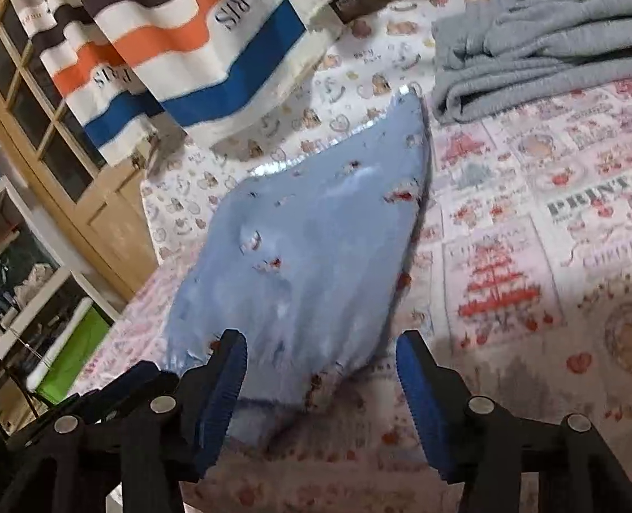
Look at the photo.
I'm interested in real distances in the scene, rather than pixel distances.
Can you measure the spot at pixel [232, 76] to the spot at pixel [218, 415]?
0.491 metres

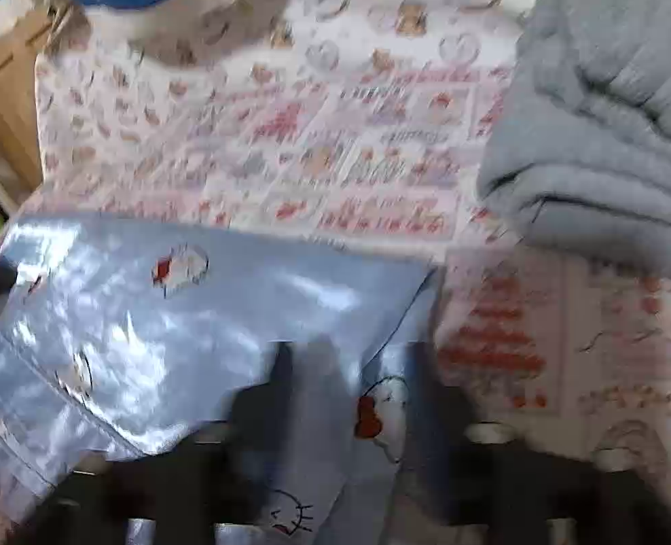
Can you measure the spot at pixel [507, 408] to the spot at pixel [229, 491]?
0.097 metres

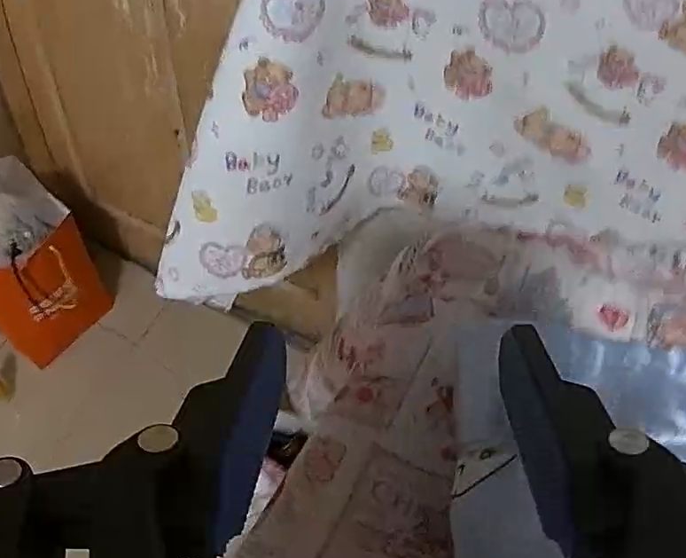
Can you measure the spot at pixel [248, 279] to the spot at pixel [125, 378]?
0.721 metres

